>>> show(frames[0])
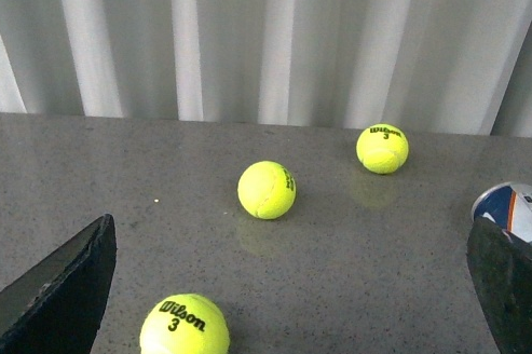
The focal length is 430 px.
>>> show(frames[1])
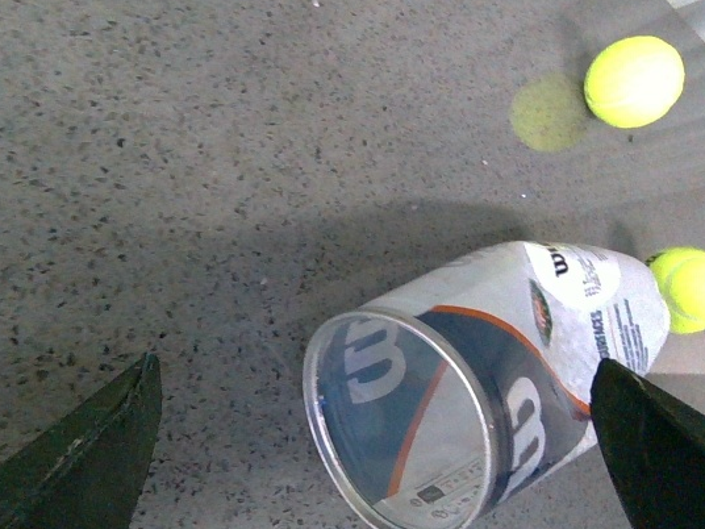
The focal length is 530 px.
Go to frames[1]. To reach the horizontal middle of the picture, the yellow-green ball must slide left.
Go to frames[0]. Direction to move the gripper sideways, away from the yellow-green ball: right.
